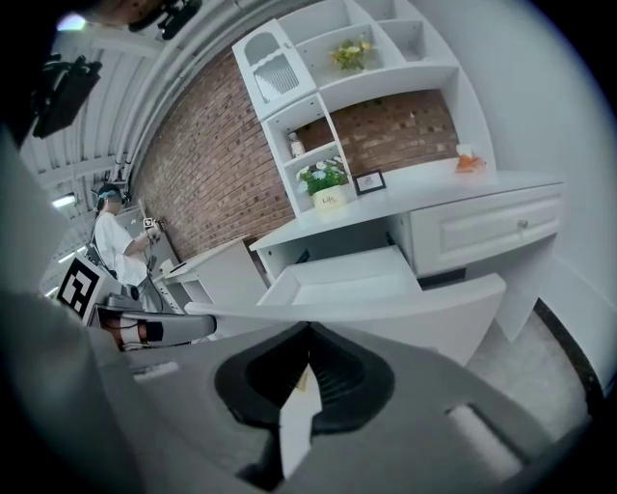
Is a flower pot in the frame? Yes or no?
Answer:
Yes.
